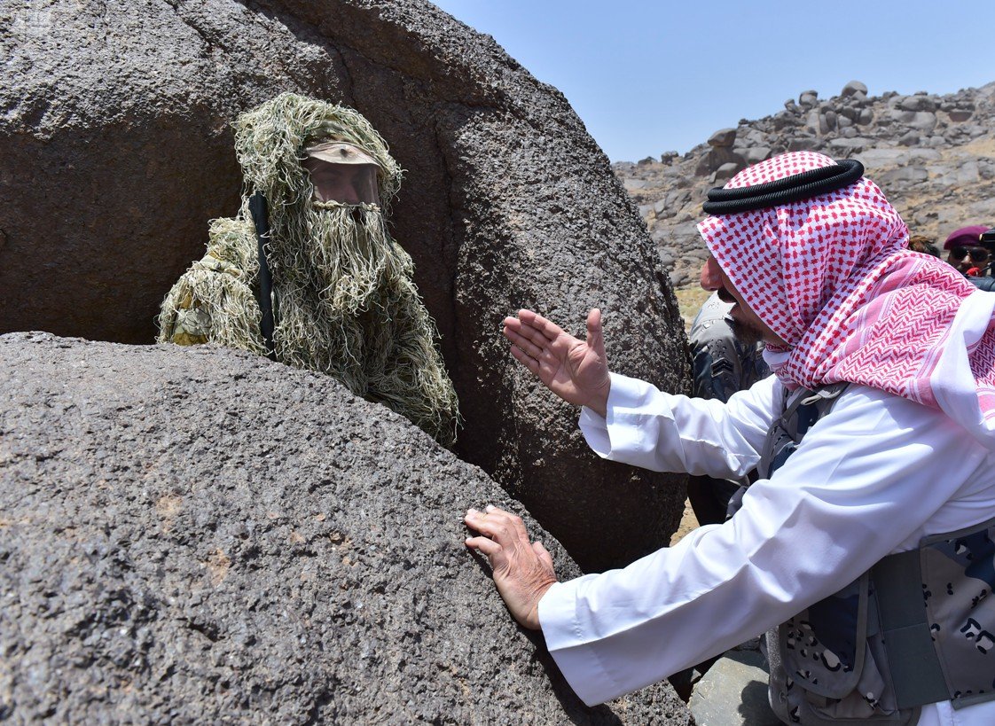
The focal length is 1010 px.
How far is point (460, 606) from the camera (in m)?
1.551
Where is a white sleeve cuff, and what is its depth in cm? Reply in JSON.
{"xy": [569, 646], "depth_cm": 154.1}
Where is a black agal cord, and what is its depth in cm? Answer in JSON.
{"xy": [783, 189], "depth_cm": 161.5}
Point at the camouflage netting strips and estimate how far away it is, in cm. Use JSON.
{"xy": [317, 272], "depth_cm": 190.3}
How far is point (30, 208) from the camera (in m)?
1.900
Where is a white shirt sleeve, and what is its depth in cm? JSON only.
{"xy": [682, 429], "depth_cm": 192.9}
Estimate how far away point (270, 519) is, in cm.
145.9
